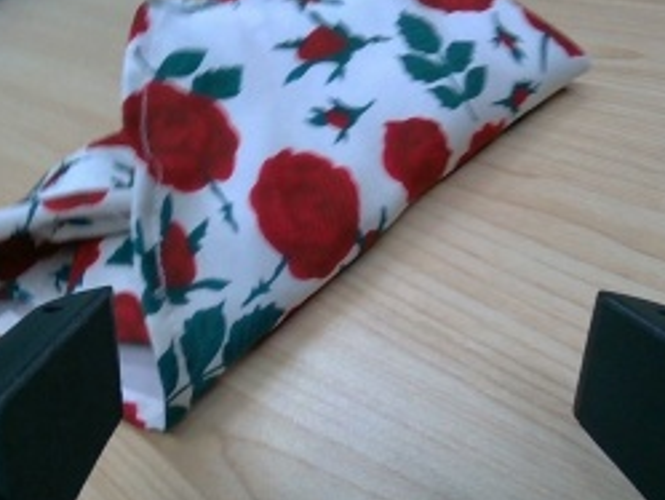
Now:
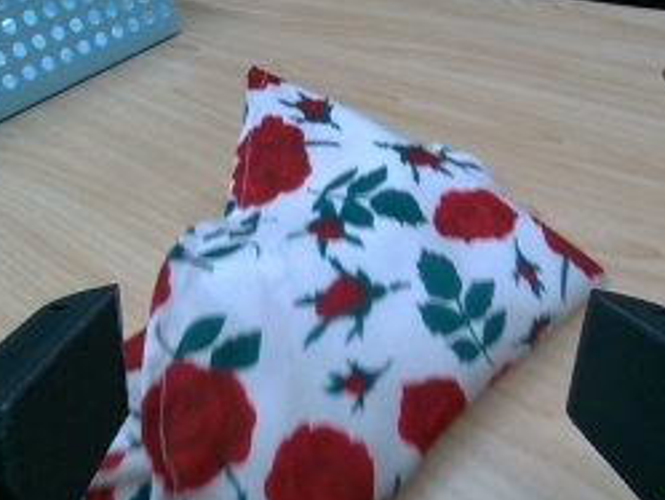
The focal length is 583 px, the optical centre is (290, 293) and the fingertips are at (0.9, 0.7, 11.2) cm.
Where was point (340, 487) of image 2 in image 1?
[326, 209]
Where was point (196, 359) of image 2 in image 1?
[177, 83]
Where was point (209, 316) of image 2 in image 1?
[190, 49]
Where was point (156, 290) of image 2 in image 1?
[134, 24]
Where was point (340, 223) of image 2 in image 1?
out of view
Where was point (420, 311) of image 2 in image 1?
[401, 61]
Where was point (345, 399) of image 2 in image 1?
[328, 131]
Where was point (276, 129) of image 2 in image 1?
out of view
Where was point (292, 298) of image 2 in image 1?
[272, 42]
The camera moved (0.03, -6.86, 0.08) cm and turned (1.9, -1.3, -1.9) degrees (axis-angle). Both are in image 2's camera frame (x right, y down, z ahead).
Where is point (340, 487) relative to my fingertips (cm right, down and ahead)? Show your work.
Match in image 1: (326, 209)
Lens distortion: small
Without the rotation = (326, 209) rotated by (-1.9, 1.3, 1.9) degrees = (342, 230)
Parallax in y = 230 - 487 = -257 px
Pixels from centre = 230 - 293 = -63 px
Depth = (focal length * move down - pixels from centre * move ahead) / parallax = (583 * (-6.86) - (-63) * 0.08) / (-257) = (-3999.38 - (-5.04)) / (-257) = -3994.34 / (-257) = 15.5 cm
Right of the camera = (x - centre x) * depth / focal length = (340 - 290) * 15.5 / 583 = 1.3 cm
Down from the camera = (y - centre y) * depth / focal length = (487 - 293) * 15.5 / 583 = 5.2 cm
From the fingertips = (right, down, depth) - fingertips = (1.3, 5.2, 15.5) - (0.9, 0.7, 11.2) = (0.4, 4.5, 4.3) cm
Between the fingers? no
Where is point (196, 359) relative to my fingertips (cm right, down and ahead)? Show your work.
Match in image 1: (177, 83)
Lens distortion: small
Without the rotation = (177, 83) rotated by (-1.9, 1.3, 1.9) degrees = (198, 102)
Parallax in y = 102 - 359 = -257 px
Pixels from centre = 102 - 293 = -191 px
Depth = (focal length * move down - pixels from centre * move ahead) / parallax = (583 * (-6.86) - (-191) * 0.08) / (-257) = (-3999.38 - (-15.28)) / (-257) = -3984.1 / (-257) = 15.5 cm
Right of the camera = (x - centre x) * depth / focal length = (196 - 290) * 15.5 / 583 = -2.5 cm
Down from the camera = (y - centre y) * depth / focal length = (359 - 293) * 15.5 / 583 = 1.8 cm
From the fingertips = (right, down, depth) - fingertips = (-2.5, 1.8, 15.5) - (0.9, 0.7, 11.2) = (-3.4, 1.1, 4.3) cm
Between the fingers? no
